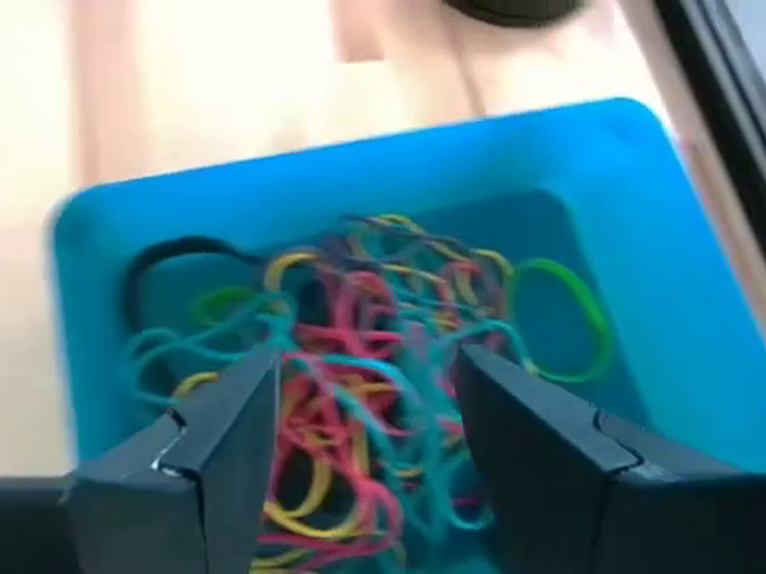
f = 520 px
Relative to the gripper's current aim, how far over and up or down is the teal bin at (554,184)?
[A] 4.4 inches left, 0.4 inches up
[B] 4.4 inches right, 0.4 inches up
B
